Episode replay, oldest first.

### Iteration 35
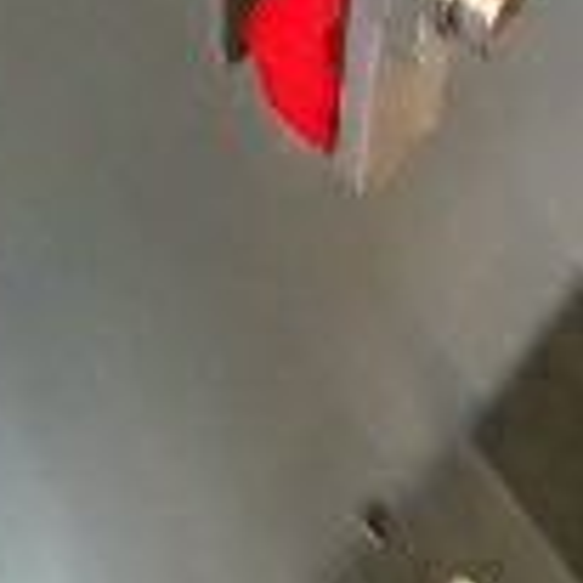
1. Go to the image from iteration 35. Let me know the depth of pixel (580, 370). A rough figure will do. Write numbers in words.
twenty centimetres

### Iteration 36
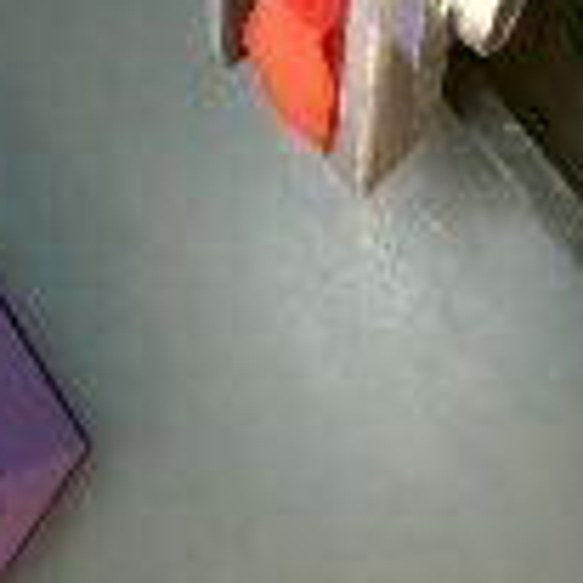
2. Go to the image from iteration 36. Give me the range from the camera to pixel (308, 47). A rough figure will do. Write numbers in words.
fourteen centimetres
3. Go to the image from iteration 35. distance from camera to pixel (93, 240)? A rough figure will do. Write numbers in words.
twenty-three centimetres
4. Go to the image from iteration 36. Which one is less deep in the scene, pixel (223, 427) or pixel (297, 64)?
pixel (297, 64)
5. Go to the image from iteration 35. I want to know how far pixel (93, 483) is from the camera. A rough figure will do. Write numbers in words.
twenty-one centimetres
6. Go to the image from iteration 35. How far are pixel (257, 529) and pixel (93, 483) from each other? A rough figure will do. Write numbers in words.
four centimetres
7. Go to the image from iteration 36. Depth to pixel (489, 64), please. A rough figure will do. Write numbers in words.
twenty centimetres
